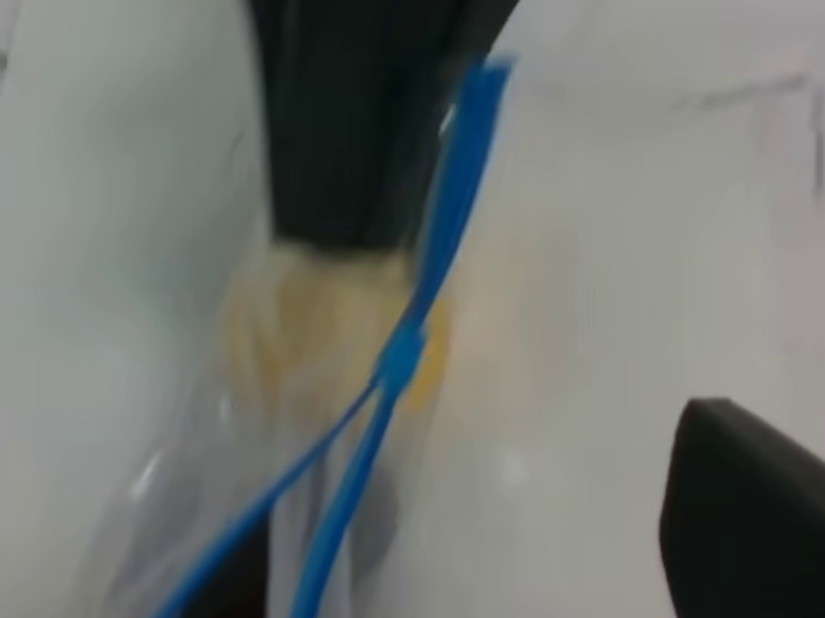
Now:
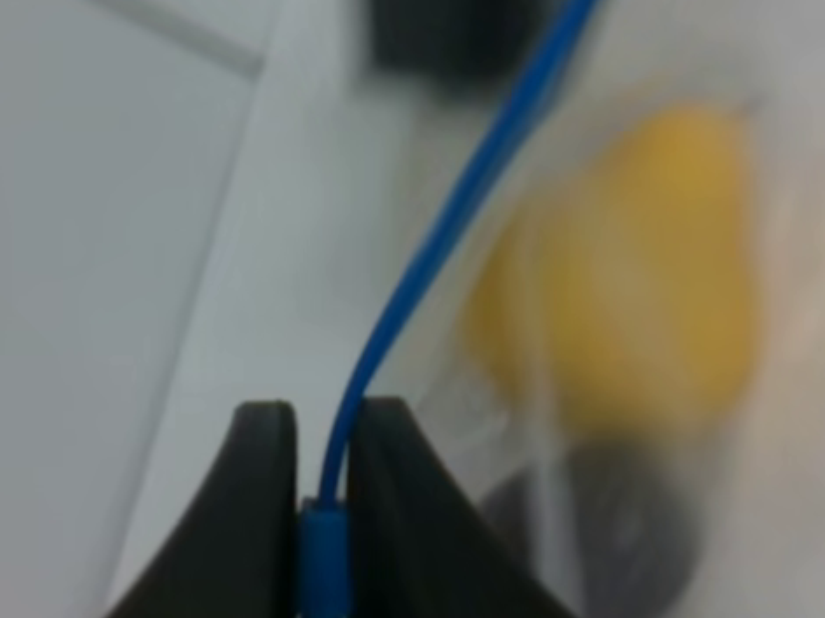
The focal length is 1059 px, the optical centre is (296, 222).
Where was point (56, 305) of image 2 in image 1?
out of view
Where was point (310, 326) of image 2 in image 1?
[65, 336]
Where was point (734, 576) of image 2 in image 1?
[441, 551]
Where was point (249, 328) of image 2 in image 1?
out of view
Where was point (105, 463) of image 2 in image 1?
out of view
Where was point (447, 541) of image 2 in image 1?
on the gripper
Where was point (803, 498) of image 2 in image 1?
[489, 490]
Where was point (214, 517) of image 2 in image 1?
on the gripper
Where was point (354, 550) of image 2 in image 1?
on the gripper
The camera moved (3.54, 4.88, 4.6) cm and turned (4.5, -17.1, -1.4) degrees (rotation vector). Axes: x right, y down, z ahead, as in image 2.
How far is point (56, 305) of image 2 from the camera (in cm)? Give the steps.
Match in image 1: out of view, so can't triangulate
Estimated depth ≈ 54.9 cm
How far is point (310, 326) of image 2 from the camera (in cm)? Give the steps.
Match in image 1: (65, 336)
Lens distortion: small
With the camera's turn undone = (65, 336) rotated by (-4.5, 17.1, 1.4) degrees = (380, 417)
Disparity in y = 417 − 326 = 91 px
Pixels from centre = 417 − 222 = 195 px
Depth = (focal length × move down − pixels from centre × move ahead) / disparity = (1059 × 4.88 − 195 × 4.6) / 91 = (5167.92 − 897) / 91 = 4270.92 / 91 = 46.9 cm
